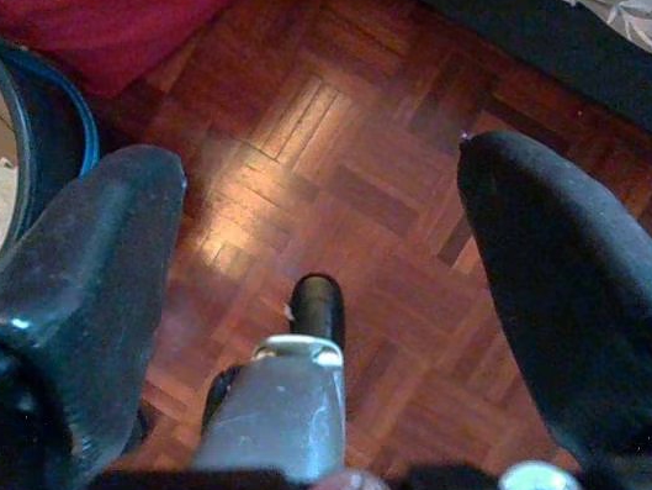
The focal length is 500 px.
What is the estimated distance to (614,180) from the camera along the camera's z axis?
648mm

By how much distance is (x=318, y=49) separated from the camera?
0.652m

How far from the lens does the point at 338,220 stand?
665 millimetres

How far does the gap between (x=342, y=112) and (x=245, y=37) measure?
0.164 m

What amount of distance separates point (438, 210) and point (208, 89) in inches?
13.63

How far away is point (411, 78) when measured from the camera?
0.650 m

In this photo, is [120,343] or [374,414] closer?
[120,343]

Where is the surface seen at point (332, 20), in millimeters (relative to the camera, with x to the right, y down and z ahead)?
(7, -297, 648)

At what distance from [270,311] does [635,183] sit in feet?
1.659

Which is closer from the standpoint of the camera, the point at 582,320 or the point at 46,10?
the point at 582,320

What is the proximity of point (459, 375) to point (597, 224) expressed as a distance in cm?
64.2

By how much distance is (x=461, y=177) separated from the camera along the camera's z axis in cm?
10.2

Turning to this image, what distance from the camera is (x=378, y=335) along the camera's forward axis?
0.667 meters

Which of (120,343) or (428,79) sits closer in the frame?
(120,343)

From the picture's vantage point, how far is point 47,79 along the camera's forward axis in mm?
493

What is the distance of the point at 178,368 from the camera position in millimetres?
686

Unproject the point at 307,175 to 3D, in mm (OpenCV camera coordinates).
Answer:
(-26, -92, 664)
